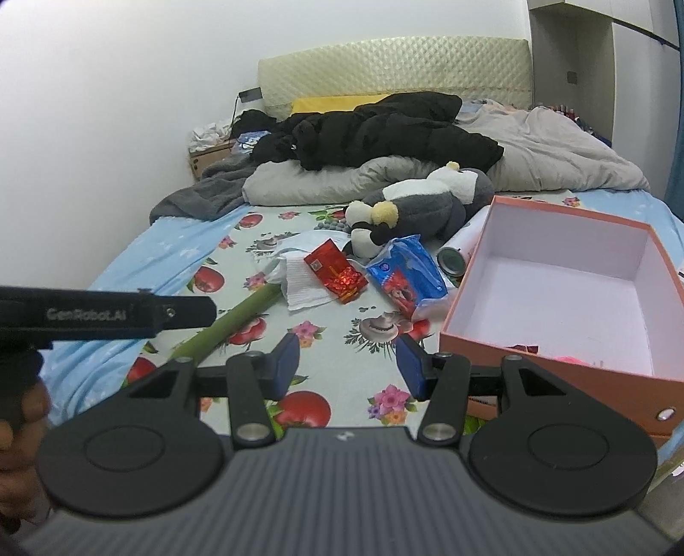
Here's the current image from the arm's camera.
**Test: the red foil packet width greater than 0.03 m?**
Yep

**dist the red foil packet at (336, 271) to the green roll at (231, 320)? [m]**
Approximately 0.19 m.

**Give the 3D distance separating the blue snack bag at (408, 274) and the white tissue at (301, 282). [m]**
Looks like 0.17 m.

